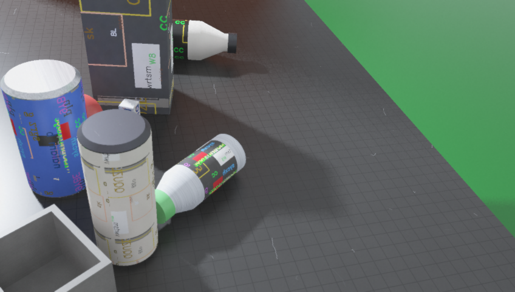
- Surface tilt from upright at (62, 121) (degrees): 0 degrees
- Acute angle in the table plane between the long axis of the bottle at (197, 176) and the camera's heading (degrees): 31 degrees
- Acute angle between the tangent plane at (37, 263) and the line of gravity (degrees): 0 degrees
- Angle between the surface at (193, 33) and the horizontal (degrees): 45 degrees
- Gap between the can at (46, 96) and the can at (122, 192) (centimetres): 5.9 cm
